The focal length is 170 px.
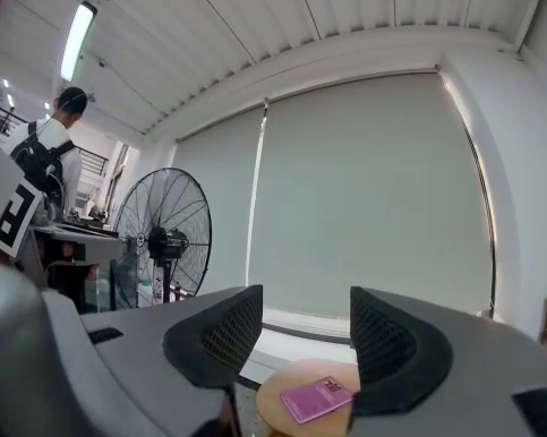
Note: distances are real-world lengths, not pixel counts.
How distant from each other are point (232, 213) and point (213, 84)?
1685 millimetres

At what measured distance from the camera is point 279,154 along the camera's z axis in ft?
4.657

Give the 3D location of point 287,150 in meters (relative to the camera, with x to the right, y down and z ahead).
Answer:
(0.105, -0.585, 1.388)

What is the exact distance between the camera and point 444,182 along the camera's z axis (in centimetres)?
74.8

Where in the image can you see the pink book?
(318,399)

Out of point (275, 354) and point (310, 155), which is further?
point (310, 155)

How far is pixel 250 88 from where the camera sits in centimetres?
156.7

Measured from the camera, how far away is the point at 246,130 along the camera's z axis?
1707mm

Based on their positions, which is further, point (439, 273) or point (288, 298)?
point (288, 298)

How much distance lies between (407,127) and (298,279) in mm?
1369

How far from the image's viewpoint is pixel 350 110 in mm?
1150

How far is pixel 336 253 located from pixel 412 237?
1.615 ft

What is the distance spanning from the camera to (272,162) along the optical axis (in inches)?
56.77

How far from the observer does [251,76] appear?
1.492m

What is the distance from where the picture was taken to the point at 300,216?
1225 mm

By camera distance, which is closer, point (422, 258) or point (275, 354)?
point (422, 258)

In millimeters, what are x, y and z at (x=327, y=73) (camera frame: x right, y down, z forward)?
(456, -1353, 1206)

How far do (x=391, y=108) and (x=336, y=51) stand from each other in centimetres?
73.0
